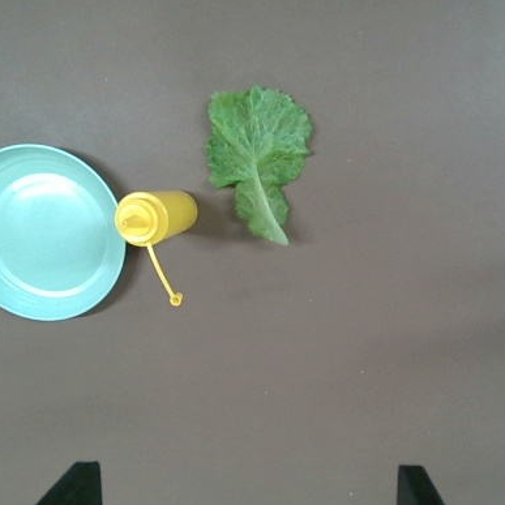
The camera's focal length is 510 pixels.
1. Can you tell which is nearer the fingertips, the leaf at pixel (256, 146) or the yellow squeeze bottle at pixel (149, 218)?
[A] the leaf [B] the yellow squeeze bottle
[B]
